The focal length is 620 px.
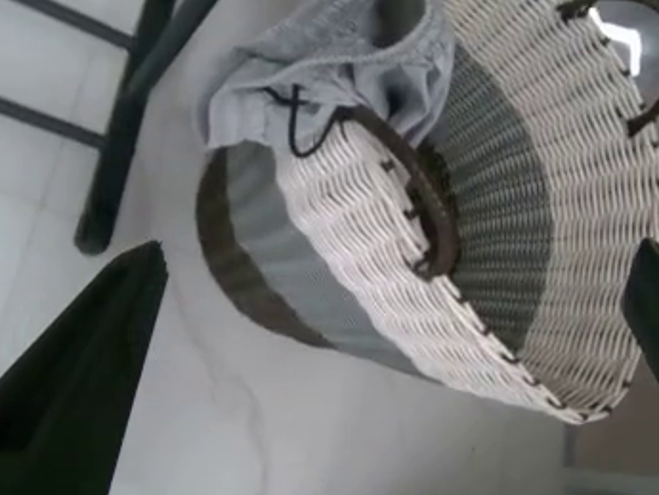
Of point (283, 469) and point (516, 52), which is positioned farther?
point (283, 469)

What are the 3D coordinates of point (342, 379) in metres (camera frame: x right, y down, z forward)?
(0.020, 0.192, 0.894)

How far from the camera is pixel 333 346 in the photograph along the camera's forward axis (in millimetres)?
730

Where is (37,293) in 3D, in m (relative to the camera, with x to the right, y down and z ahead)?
(-0.336, 0.053, 0.716)

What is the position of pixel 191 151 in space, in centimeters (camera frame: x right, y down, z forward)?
(-18.3, -12.8, 83.7)

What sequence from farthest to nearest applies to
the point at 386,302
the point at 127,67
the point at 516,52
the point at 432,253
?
1. the point at 127,67
2. the point at 516,52
3. the point at 386,302
4. the point at 432,253

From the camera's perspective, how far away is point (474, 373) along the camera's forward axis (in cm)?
55.2

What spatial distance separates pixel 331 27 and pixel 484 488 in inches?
33.39

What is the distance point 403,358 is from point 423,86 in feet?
1.026

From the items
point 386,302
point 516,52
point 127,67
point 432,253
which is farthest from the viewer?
point 127,67

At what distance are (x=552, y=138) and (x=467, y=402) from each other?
0.489 meters

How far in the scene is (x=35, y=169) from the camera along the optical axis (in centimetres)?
74.2

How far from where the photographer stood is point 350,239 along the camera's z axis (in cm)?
52.6

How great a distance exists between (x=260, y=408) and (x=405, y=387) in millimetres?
244

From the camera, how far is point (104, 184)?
2.475ft

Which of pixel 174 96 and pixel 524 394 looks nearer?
pixel 524 394

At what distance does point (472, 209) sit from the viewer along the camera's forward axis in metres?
0.806

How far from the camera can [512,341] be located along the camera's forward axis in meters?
0.716

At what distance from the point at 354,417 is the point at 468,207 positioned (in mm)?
346

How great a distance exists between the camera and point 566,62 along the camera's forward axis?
634 mm

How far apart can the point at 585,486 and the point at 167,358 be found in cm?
79.0

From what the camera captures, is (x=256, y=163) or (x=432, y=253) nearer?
(x=432, y=253)

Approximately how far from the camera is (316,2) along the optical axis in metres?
0.372
